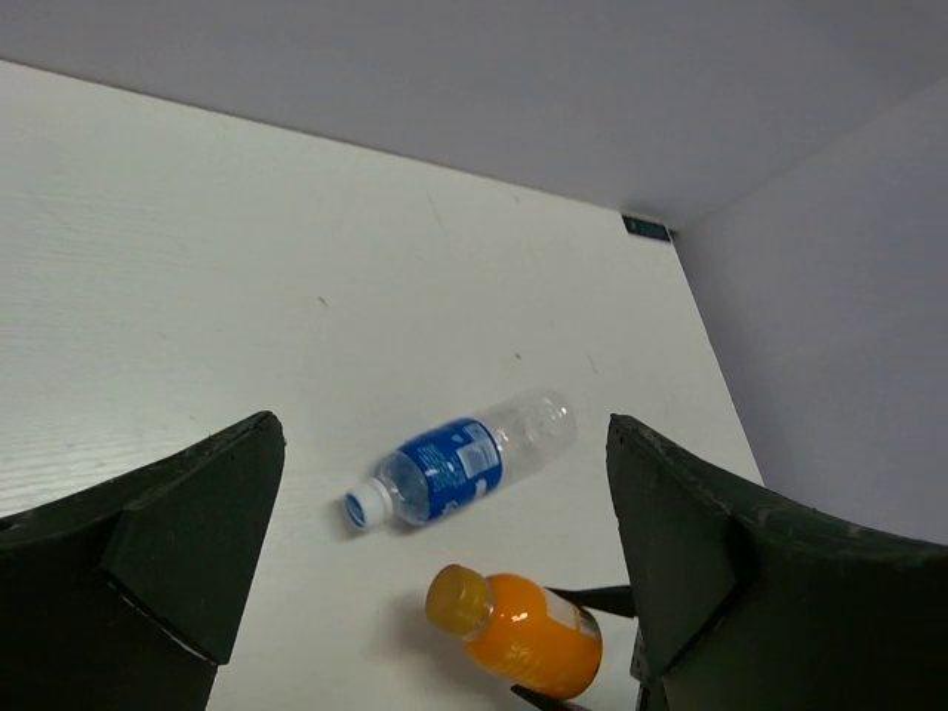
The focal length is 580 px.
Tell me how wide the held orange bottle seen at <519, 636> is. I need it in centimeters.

approximately 6.1 cm

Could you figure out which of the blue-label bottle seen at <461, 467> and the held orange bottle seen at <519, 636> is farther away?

the blue-label bottle

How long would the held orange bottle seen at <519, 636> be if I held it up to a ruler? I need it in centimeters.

approximately 12.5 cm

